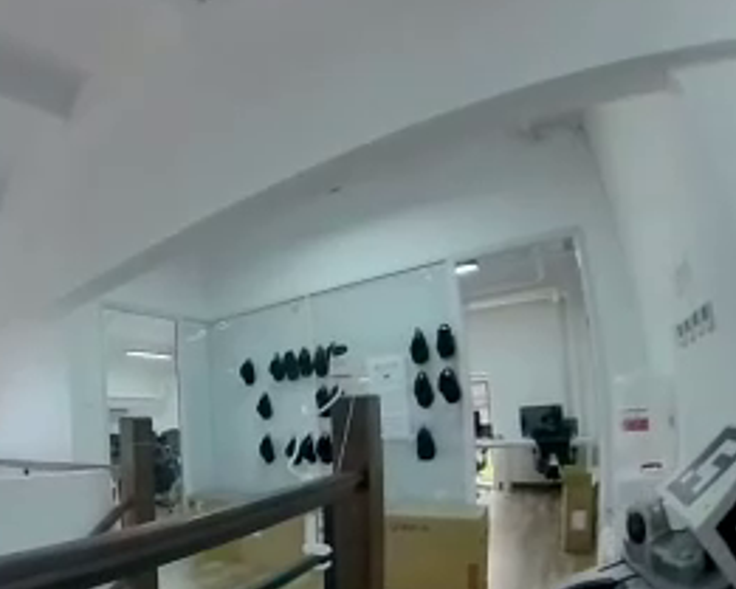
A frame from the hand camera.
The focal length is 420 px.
please estimate depth for the spot at pixel 190,291
(Unit: m)
4.02
distance from camera to the spot at pixel 269,314 in m?
3.94
Which lies at the greater depth: the spot at pixel 322,122 or the spot at pixel 289,579?
spot at pixel 322,122
Now find how far the spot at pixel 289,579 is from the spot at pixel 322,122. (Unit: m)
1.58
Given the spot at pixel 314,108 and the spot at pixel 210,452, return the one farther from the camera.
spot at pixel 210,452
What distance is the spot at pixel 520,522 from the camera at in m?
4.29
